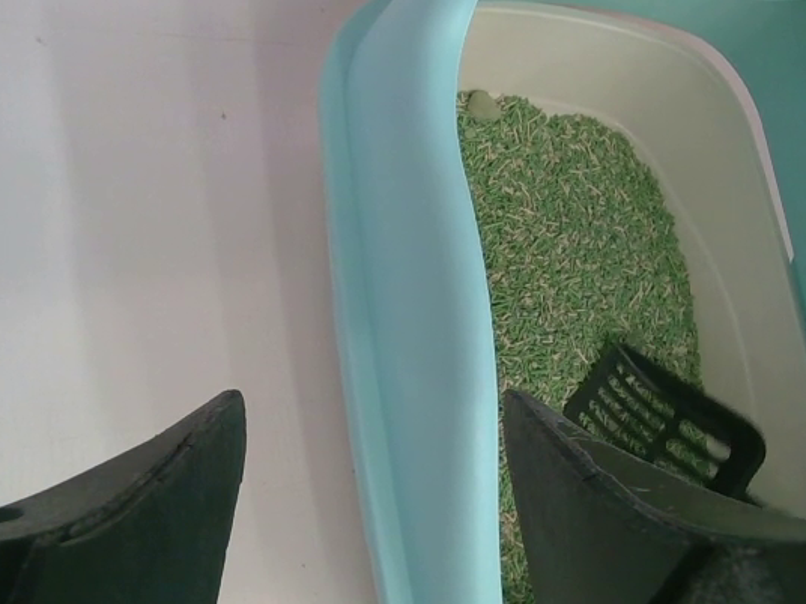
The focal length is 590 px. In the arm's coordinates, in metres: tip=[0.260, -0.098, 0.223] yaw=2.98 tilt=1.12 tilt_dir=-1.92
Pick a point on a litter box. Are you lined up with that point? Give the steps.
Litter box: at (760, 45)
Spot straight below the gripper: (252, 435)
Offset right in the picture ~ 0.292 m
Offset up in the picture ~ 0.240 m
Picture right, in the arm's axes = (cos(yaw), sin(yaw)) = (cos(2.98), sin(2.98)) = (-0.987, 0.161)
Picture up, in the arm's axes = (-sin(yaw), cos(yaw)) = (-0.161, -0.987)
Move = offset right * picture right + offset up * picture up = 0.292 * (-0.987, 0.161) + 0.240 * (-0.161, -0.987) = (-0.327, -0.190) m
New position = tip + move = (0.260, -0.098) + (-0.327, -0.190) = (-0.067, -0.288) m
Distance to move = sqrt((-0.327)**2 + (-0.190)**2) = 0.378 m
Lined up (within 0.02 m)? 0.378 >= 0.02, so no
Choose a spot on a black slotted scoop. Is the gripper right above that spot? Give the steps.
Black slotted scoop: at (629, 401)
Spot straight below the gripper: (252, 435)
Offset right in the picture ~ 0.257 m
Offset up in the picture ~ 0.023 m
Picture right, in the arm's axes = (cos(yaw), sin(yaw)) = (cos(2.98), sin(2.98)) = (-0.987, 0.161)
Picture up, in the arm's axes = (-sin(yaw), cos(yaw)) = (-0.161, -0.987)
Move = offset right * picture right + offset up * picture up = 0.257 * (-0.987, 0.161) + 0.023 * (-0.161, -0.987) = (-0.257, 0.019) m
New position = tip + move = (0.260, -0.098) + (-0.257, 0.019) = (0.003, -0.079) m
Distance to move = sqrt((-0.257)**2 + 0.019**2) = 0.258 m
Lined up (within 0.02 m)? 0.258 >= 0.02, so no
